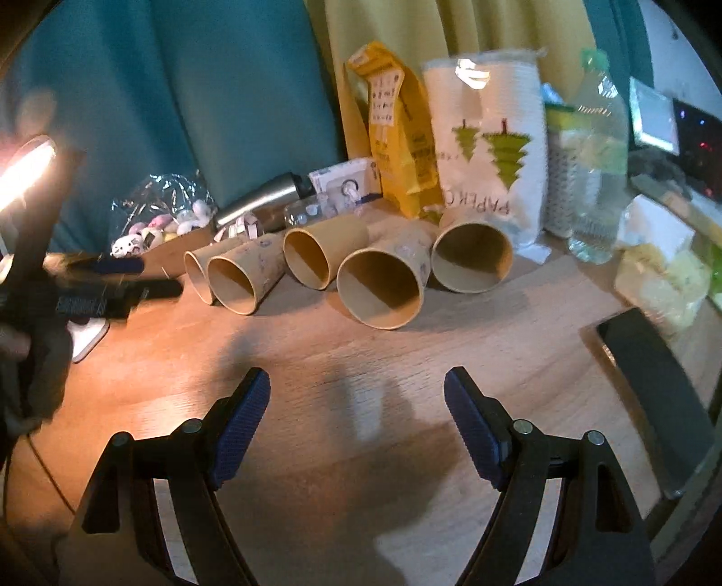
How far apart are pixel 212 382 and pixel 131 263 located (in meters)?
0.142

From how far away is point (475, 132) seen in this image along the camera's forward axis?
0.765ft

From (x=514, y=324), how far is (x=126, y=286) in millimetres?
280

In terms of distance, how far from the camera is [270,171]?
1.417 ft

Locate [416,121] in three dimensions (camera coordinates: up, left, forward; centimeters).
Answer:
(22.6, -7.7, 30.5)

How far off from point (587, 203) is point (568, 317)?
143 mm

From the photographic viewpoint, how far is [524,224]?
25.2cm

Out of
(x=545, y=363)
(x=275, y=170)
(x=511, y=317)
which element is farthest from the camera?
(x=275, y=170)

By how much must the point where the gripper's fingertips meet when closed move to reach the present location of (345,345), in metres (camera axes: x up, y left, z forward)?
(-0.005, 0.011, 0.097)

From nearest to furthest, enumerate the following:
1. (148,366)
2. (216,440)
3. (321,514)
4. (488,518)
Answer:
(216,440) → (488,518) → (321,514) → (148,366)

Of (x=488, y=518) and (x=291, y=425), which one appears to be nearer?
(x=488, y=518)

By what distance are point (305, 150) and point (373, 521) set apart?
0.498 meters

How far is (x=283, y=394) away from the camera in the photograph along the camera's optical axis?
0.647 feet

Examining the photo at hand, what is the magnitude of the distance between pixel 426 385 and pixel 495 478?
4.72 inches

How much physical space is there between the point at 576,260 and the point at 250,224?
1.422 feet

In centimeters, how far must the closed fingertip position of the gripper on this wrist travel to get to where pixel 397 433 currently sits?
6.2

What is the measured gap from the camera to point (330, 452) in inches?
6.09

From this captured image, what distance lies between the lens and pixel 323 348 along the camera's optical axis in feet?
0.750

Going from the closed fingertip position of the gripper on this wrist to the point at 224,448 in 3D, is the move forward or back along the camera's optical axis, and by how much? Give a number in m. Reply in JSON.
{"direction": "back", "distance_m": 0.060}

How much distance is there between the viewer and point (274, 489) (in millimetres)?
138

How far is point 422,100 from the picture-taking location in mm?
286

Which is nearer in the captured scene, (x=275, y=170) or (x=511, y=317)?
(x=511, y=317)

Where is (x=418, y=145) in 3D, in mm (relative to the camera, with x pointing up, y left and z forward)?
(200, -82, 326)

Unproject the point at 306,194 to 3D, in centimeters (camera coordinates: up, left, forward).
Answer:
(16.3, 8.2, 42.1)

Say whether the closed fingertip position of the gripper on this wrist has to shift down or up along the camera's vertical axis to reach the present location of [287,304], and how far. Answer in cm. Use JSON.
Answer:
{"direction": "up", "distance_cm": 2.7}

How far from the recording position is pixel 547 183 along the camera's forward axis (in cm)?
23.2

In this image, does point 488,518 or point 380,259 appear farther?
point 380,259
